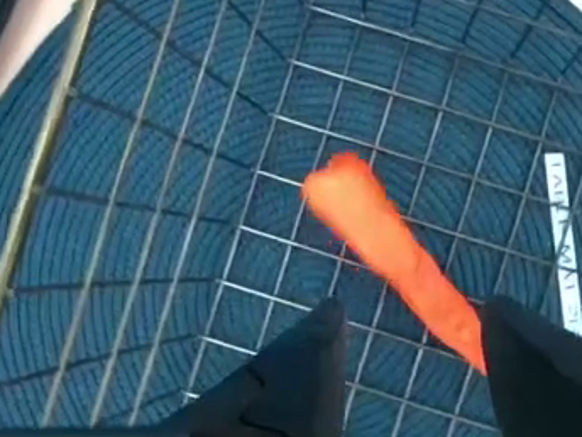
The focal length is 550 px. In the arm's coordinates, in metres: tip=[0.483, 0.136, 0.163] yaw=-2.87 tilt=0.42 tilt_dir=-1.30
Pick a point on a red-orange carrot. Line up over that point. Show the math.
Red-orange carrot: pixel (393, 256)
Going straight down, the gripper lands at: (389, 289)
Offset right in the image ≈ 0.001 m
Offset up in the image ≈ 0.014 m
Image right, in the arm's axes = (cos(yaw), sin(yaw)) = (cos(-2.87), sin(-2.87)) = (-0.963, -0.268)
Image up, in the arm's axes = (-sin(yaw), cos(yaw)) = (0.268, -0.963)
Move = offset right × image right + offset up × image up = 0.001 × (-0.963, -0.268) + 0.014 × (0.268, -0.963) = (0.003, -0.014) m
Goal = tip + move = (0.483, 0.136) + (0.003, -0.014) = (0.486, 0.122) m
Distance to move = √(0.003² + (-0.014)²) = 0.014 m
Lined up before the move (within 0.02 m)? 0.014 < 0.02, so yes
